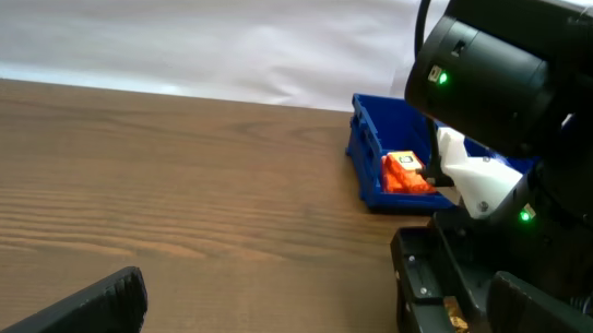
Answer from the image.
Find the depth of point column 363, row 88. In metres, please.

The depth of point column 363, row 88 is 0.597 m.

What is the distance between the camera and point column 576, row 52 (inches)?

Point column 576, row 52 appears at a camera distance of 5.0 in.

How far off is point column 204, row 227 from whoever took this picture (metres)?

In this image, the depth of point column 204, row 227 is roughly 0.353 m.

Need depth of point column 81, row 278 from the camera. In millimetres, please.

Point column 81, row 278 appears at a camera distance of 289 mm.

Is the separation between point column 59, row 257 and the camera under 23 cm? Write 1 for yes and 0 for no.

0

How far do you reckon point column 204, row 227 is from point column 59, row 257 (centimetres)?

Between point column 204, row 227 and point column 59, row 257, the distance is 12.1 cm.

